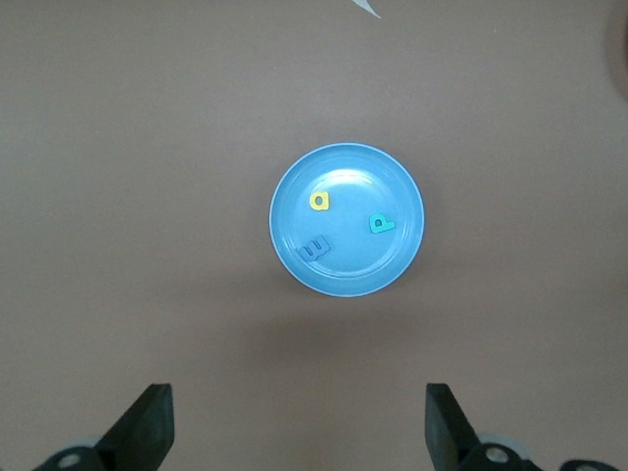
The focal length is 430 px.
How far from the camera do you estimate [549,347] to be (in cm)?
58.6

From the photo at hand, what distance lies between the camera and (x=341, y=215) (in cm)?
56.5

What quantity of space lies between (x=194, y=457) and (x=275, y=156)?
442mm

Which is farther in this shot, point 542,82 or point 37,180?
point 37,180

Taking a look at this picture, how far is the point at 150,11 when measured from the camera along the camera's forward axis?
540 mm

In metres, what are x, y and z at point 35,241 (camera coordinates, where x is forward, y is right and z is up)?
(0.585, -0.374, -0.007)

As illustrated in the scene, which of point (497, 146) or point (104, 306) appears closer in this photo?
point (497, 146)

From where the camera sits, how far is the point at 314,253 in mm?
568

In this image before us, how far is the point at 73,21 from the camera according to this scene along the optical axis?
0.544 meters

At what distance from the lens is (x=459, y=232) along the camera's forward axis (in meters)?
0.568

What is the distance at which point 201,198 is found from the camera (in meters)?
0.572

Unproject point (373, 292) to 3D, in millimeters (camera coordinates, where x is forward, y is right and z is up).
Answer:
(581, 81, -76)

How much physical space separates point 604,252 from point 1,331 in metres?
0.834

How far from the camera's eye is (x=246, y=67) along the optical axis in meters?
0.546

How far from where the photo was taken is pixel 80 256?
58.6 cm

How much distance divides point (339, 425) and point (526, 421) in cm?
26.7

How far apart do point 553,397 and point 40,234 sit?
2.436ft

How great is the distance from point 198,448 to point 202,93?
491mm

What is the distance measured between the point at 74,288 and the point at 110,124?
227 mm

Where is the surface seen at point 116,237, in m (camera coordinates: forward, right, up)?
(0.581, -0.264, -0.003)

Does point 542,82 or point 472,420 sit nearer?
point 542,82
